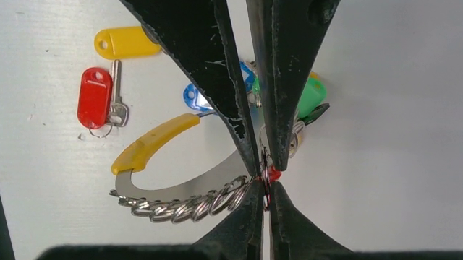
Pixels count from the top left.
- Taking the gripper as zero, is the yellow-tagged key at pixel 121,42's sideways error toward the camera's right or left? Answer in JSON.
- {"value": "left"}
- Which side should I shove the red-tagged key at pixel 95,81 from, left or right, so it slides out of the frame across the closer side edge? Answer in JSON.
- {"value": "right"}
